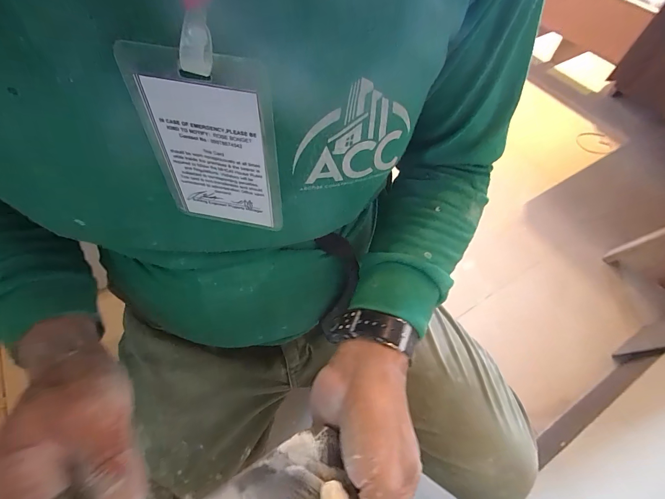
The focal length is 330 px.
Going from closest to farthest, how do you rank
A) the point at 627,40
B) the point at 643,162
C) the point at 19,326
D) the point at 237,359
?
1. the point at 19,326
2. the point at 237,359
3. the point at 627,40
4. the point at 643,162

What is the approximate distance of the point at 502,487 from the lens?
15.19 inches

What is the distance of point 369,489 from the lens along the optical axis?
0.678 ft

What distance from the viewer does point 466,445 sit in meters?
0.374

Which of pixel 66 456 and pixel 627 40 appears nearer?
pixel 66 456

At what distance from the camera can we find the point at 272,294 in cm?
30.2

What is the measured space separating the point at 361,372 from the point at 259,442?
246 mm

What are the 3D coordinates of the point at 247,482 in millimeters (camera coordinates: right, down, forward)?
(-55, 151, 212)

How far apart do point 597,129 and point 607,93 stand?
204mm

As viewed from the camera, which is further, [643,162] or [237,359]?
[643,162]

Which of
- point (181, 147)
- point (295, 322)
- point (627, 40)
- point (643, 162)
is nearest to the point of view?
point (181, 147)

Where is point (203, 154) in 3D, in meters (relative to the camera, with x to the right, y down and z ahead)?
(-0.068, -0.051, 0.174)

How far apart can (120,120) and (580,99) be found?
1571 mm

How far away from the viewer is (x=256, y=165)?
172 millimetres

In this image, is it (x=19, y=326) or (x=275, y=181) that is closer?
(x=275, y=181)

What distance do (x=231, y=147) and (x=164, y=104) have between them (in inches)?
1.39

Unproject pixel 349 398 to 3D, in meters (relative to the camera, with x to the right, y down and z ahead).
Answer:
(0.012, 0.103, 0.225)

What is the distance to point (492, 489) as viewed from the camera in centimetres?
38.7

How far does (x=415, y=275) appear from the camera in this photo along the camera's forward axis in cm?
27.0

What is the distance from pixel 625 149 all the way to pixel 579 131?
9.64 inches

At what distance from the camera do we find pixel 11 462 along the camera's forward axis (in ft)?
0.540

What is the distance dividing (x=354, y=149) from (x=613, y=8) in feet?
4.670

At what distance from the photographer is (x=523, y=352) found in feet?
2.666
